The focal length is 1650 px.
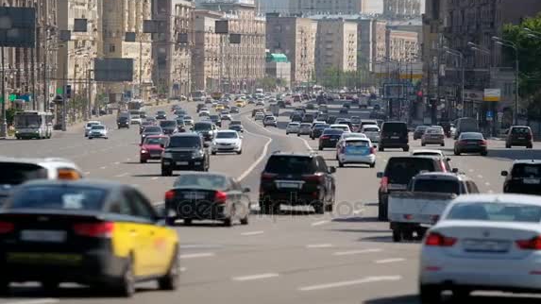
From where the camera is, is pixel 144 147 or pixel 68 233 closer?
pixel 68 233

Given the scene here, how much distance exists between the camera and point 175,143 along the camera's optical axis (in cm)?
5984

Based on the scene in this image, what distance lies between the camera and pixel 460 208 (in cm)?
1848

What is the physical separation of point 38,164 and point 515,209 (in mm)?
8604

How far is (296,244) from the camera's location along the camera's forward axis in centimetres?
2877

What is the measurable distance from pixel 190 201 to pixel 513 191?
36.8ft

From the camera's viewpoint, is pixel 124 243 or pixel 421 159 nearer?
pixel 124 243

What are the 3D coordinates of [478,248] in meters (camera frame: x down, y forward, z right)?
(1.03, 17.55, 2.21)

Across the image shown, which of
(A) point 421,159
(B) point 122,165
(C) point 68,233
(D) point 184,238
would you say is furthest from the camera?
(B) point 122,165

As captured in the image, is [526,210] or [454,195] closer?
[526,210]

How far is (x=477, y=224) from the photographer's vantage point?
57.9 ft

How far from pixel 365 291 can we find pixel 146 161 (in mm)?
51810

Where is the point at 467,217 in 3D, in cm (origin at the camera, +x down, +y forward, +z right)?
(73, 1827, 218)

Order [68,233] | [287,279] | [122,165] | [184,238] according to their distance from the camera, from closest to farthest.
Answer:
[68,233], [287,279], [184,238], [122,165]

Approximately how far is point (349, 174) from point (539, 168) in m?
20.2

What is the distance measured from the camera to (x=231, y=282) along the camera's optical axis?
20.4 m

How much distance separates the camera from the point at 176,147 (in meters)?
59.4

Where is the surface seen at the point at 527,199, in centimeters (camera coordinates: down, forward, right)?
(54, 1878, 292)

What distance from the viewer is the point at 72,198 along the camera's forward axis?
56.8 feet

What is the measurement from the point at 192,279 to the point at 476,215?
4.17 m

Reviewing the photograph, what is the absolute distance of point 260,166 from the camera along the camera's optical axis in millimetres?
67001

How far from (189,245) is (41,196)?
396 inches

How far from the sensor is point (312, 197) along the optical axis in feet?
130
